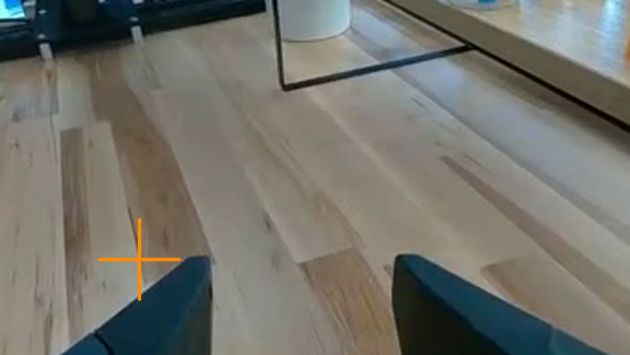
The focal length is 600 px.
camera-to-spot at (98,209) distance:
0.40 m
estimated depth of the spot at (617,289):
0.33 m
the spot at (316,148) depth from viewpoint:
0.46 m
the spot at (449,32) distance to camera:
0.28 m
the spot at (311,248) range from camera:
0.36 m
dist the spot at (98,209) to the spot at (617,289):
0.32 m
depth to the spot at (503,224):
0.38 m
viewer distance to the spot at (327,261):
0.35 m
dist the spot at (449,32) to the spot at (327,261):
0.15 m
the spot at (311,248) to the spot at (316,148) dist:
0.12 m
